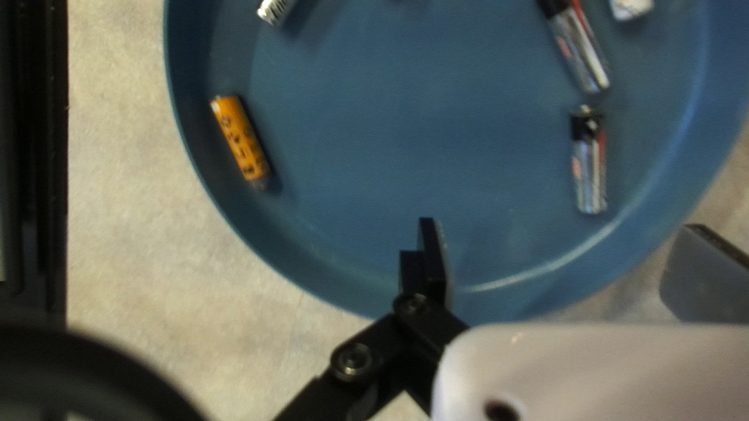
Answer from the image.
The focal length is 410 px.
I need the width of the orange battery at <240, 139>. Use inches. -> 0.6 inches.
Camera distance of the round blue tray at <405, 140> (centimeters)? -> 21.3 centimeters.
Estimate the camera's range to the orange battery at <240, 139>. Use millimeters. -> 208 millimeters.
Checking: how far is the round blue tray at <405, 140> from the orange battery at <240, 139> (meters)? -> 0.084 meters.
